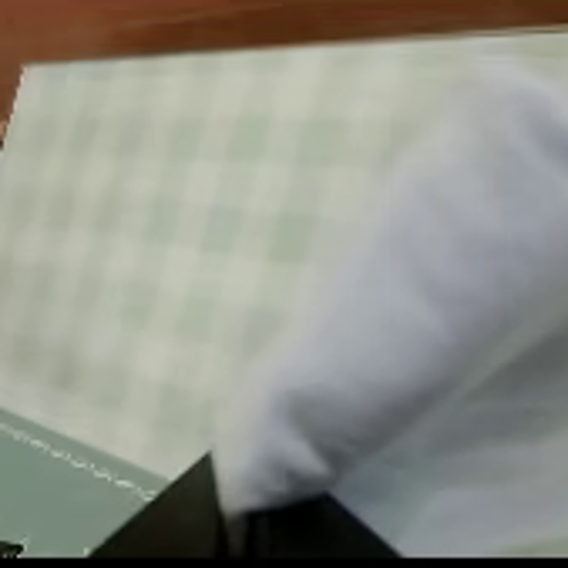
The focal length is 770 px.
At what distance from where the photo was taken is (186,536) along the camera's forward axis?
0.135 metres

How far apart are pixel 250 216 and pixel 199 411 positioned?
0.167m

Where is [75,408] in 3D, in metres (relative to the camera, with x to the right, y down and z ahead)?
(-0.200, 0.119, 0.725)

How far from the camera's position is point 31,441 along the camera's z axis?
754 mm

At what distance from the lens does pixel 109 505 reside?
0.676 meters

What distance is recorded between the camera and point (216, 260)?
65.2cm

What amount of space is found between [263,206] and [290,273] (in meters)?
0.065

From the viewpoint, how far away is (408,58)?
0.577 metres

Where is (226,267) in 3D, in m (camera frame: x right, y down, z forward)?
(-0.048, -0.014, 0.644)

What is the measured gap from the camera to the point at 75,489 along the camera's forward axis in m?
0.706

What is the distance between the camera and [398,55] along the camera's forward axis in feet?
1.912

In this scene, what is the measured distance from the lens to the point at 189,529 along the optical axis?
0.454ft

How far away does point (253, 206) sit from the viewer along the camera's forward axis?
63.7 centimetres

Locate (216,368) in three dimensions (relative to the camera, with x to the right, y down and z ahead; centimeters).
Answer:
(-5.5, 6.9, 63.1)
